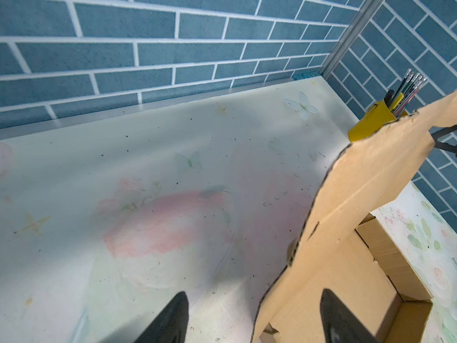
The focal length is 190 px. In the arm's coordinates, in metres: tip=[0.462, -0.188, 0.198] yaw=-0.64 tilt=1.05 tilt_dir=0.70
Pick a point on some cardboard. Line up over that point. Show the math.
Cardboard: at (344, 259)
Where the gripper would land: (194, 308)
Offset right in the image ≈ 0.268 m
Offset up in the image ≈ 0.072 m
Image right, in the arm's axes = (cos(yaw), sin(yaw)) = (cos(-0.64), sin(-0.64)) = (0.802, -0.597)
Image up, in the arm's axes = (-sin(yaw), cos(yaw)) = (0.597, 0.802)
Move = offset right · image right + offset up · image up = 0.268 · (0.802, -0.597) + 0.072 · (0.597, 0.802) = (0.258, -0.102) m
New position = tip + move = (0.462, -0.188) + (0.258, -0.102) = (0.720, -0.290) m
Length of the move = √(0.258² + (-0.102)²) = 0.277 m
Lined up to begin with (within 0.02 m)? 0.277 ≥ 0.02, so no
